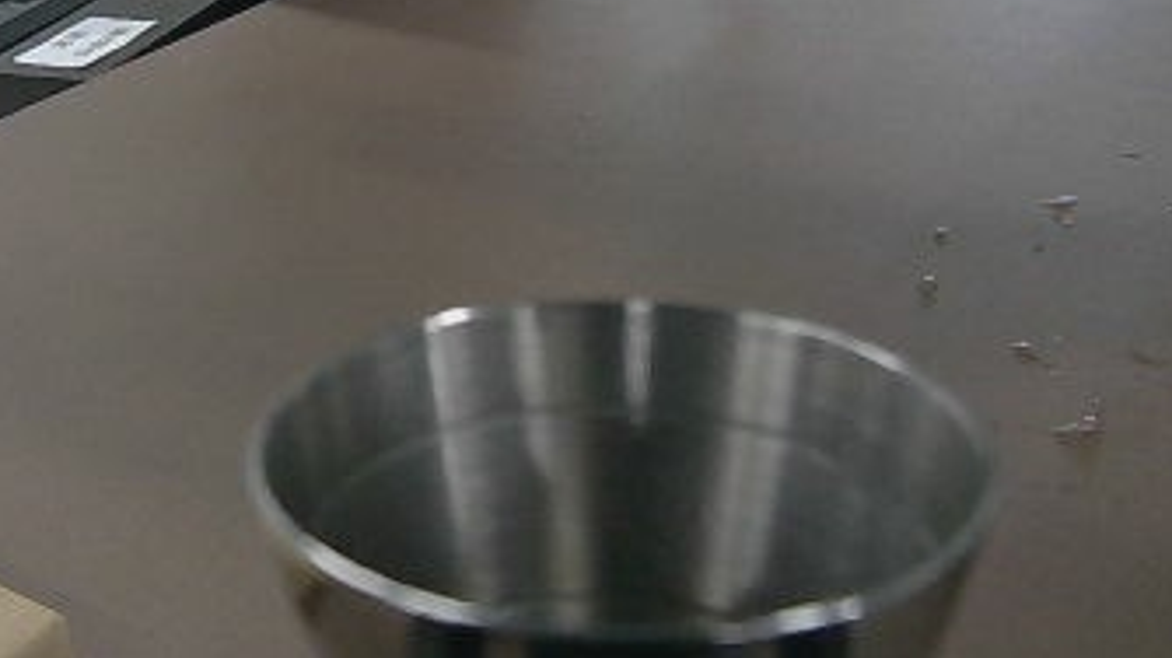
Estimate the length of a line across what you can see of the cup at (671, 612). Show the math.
Real span ~ 8.3 cm
Edge pixels: (299, 612), (946, 612)
Apparent span = 946 - 299 = 647 px
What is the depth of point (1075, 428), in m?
0.465
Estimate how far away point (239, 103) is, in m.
0.747
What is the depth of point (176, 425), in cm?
49.6
